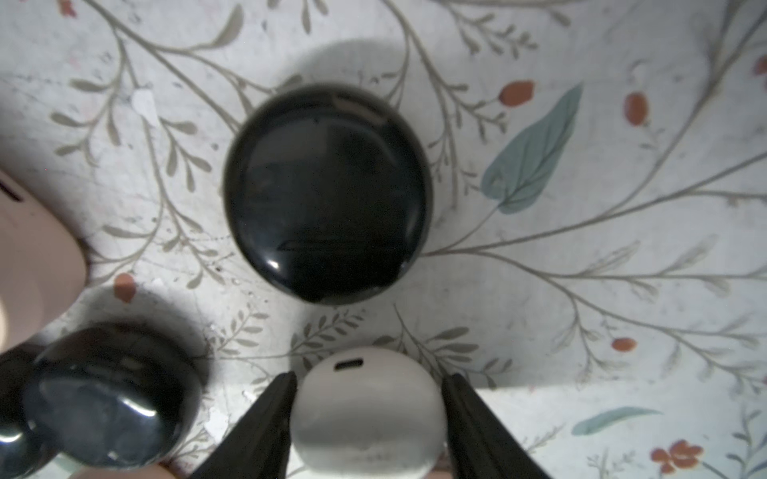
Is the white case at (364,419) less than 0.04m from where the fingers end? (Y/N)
Y

